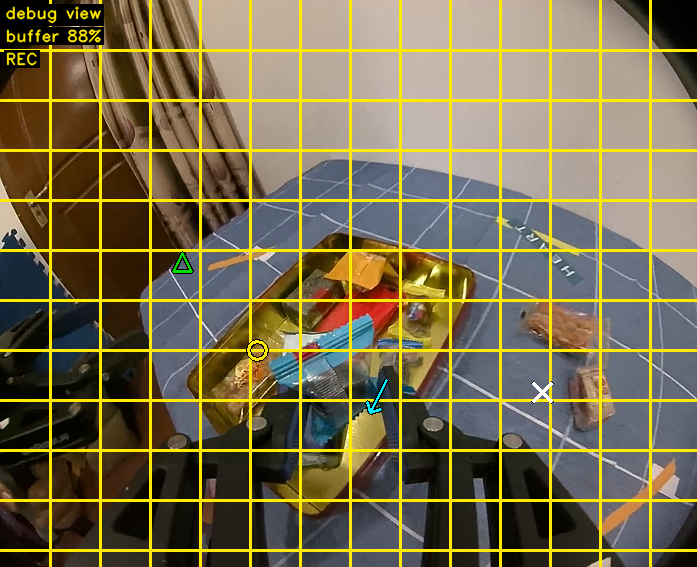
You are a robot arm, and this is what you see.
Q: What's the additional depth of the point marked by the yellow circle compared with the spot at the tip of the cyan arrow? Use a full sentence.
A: How much farther the point marked by the yellow circle is than the spot at the tip of the cyan arrow from the camera: 0.046 metres.
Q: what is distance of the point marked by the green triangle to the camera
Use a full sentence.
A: In this image, the depth of the point marked by the green triangle is roughly 0.483 metres.
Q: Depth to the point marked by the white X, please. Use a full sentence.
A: From the look of it, the point marked by the white X is 0.173 metres from the camera.
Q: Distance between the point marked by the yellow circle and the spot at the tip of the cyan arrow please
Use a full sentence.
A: Measured point to point, the point marked by the yellow circle and the spot at the tip of the cyan arrow are 0.126 metres apart.
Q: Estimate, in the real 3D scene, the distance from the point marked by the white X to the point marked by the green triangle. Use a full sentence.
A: From the point marked by the white X to the point marked by the green triangle it is 0.617 metres.
